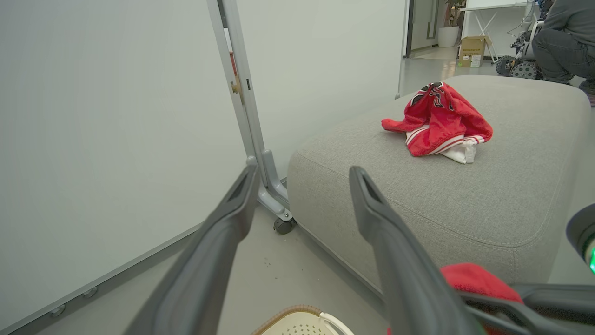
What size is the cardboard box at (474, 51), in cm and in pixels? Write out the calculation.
Actual size ≈ 35.3 cm
Edge pixels: (473, 67), (476, 36)
Size in pixels = √((476 - 473)² + (67 - 36)²) = 31 px
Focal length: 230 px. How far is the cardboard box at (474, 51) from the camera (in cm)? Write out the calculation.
Depth = focal length × actual size / size in pixels = 230 × 35.3 / 31 = 261.9 cm
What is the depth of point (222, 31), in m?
0.65
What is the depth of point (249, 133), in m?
0.80
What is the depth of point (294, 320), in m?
0.44
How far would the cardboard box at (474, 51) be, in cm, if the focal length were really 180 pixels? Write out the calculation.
Depth = focal length × actual size / size in pixels = 180 × 35.3 / 31 = 205.0 cm
